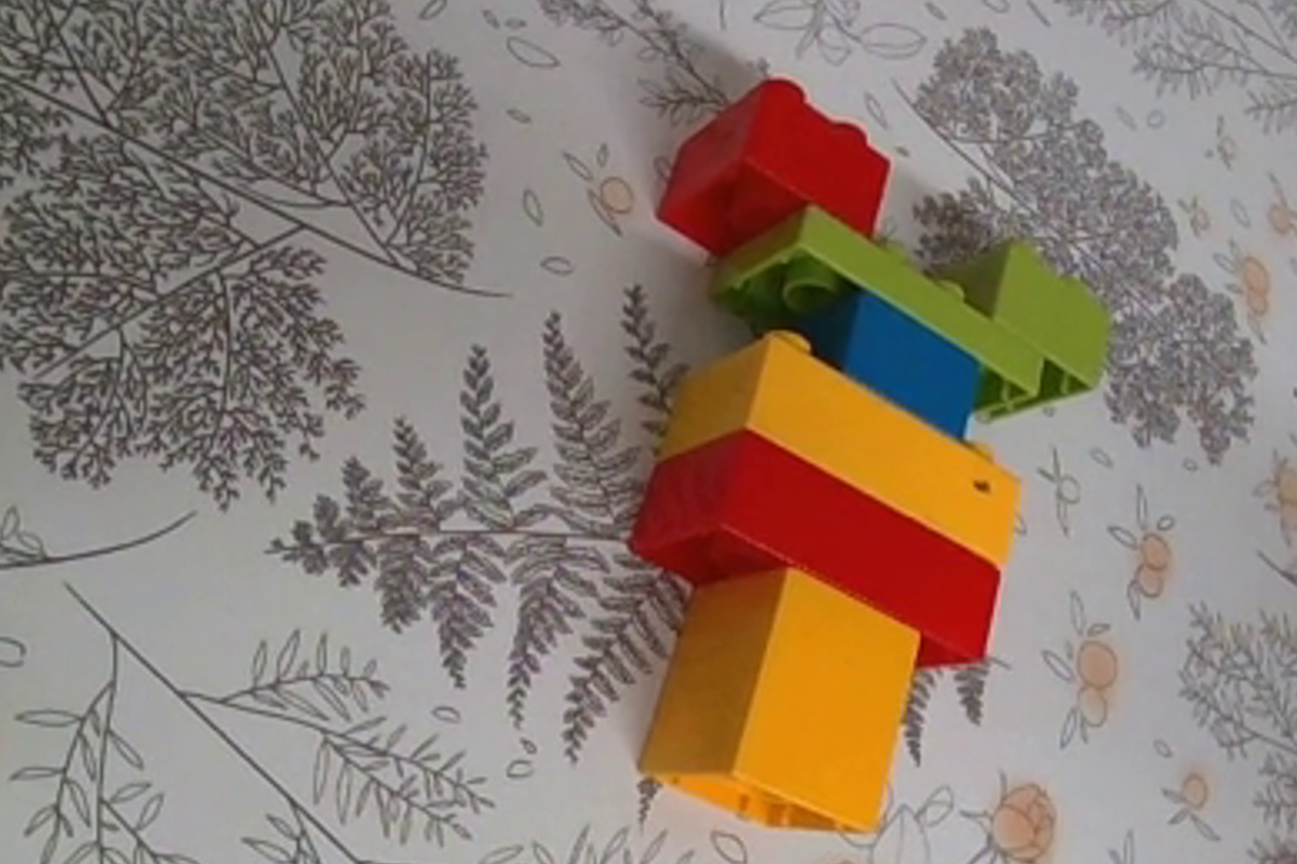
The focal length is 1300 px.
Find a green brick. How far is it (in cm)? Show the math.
Location: (1011, 285)
Edge pixels: (993, 251), (1093, 384)
Span in pixels = √((1093 − 993)² + (384 − 251)²) = 166 px
Actual span ≈ 3.5 cm
Depth = focal length × actual span / span in pixels = 1300 × 3.5 / 166 = 27.4 cm
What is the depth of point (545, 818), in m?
0.231
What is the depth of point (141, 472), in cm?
20.7
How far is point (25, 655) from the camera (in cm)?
19.5
